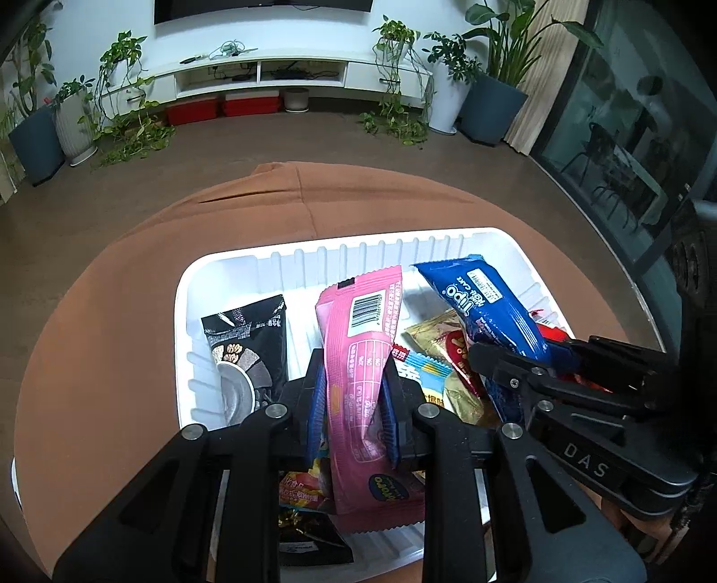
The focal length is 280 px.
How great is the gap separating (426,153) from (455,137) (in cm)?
47.5

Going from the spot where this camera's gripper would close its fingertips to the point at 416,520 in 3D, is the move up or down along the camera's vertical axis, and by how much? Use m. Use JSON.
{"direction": "down", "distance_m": 0.050}

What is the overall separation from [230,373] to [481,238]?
0.696ft

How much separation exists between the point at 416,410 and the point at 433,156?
5.087 feet

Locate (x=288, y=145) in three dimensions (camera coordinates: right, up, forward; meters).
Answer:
(-0.295, 0.688, 1.195)

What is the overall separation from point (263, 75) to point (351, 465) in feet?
5.953

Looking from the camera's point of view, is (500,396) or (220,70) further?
(220,70)

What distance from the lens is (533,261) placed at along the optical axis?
0.833 ft

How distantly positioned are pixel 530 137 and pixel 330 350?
7.993 ft

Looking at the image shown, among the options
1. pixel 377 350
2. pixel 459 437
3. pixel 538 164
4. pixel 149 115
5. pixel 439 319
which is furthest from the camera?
pixel 538 164

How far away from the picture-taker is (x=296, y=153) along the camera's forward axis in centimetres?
116.4

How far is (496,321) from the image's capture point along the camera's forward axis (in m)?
0.136

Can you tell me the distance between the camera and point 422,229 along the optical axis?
0.851 ft

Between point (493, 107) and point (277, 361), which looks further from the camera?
point (493, 107)

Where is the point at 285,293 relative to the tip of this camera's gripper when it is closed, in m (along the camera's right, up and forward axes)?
(-0.043, 0.030, 0.054)

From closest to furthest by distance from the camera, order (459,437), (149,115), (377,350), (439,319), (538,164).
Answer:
(459,437)
(377,350)
(439,319)
(149,115)
(538,164)

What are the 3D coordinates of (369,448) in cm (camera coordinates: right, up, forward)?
(0.7, -5.5, 8.3)

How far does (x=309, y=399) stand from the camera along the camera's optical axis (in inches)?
3.25

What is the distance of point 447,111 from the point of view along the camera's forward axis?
57.41 inches

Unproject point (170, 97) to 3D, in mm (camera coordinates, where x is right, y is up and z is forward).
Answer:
(-992, 1056, 1015)

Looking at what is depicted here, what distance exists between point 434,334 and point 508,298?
52mm

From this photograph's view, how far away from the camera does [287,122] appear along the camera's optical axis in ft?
4.412

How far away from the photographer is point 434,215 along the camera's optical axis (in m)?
0.273

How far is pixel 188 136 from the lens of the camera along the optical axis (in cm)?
118.0

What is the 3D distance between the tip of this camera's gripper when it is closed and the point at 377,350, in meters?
0.035

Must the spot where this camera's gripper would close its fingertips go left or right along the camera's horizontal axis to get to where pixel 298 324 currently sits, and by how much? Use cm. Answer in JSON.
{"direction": "left", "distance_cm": 3.2}

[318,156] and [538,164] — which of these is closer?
[318,156]
